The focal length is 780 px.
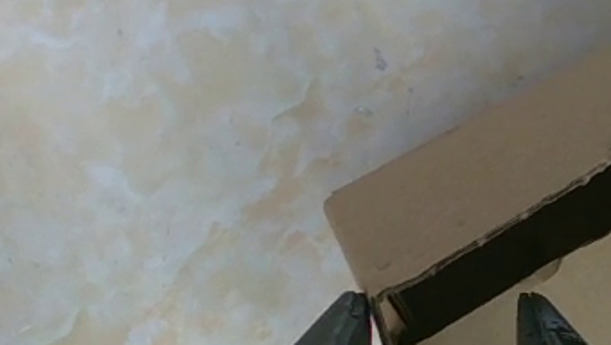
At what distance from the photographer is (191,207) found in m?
0.371

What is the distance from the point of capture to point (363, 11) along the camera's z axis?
373mm

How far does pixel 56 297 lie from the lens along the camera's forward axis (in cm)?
37.1

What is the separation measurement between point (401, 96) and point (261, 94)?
65mm

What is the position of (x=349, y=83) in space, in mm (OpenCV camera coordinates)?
(22, -42, 371)

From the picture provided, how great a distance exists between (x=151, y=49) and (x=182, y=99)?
0.087 feet

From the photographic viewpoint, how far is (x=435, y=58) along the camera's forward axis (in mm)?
370

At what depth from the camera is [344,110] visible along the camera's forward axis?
14.60 inches

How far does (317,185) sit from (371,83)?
2.15 inches

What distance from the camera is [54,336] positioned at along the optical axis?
0.370 m

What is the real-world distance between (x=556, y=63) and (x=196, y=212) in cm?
18.5

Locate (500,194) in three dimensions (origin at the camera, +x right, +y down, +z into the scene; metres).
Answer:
(0.044, 0.005, 0.170)

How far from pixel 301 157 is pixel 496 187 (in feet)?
0.665

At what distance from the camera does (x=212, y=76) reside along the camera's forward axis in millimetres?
374

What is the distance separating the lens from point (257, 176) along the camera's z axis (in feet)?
1.216

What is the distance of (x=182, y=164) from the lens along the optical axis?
0.372 meters

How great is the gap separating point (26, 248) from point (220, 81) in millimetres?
114

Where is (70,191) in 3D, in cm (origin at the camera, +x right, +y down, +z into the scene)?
(-10.3, 0.9, 37.3)
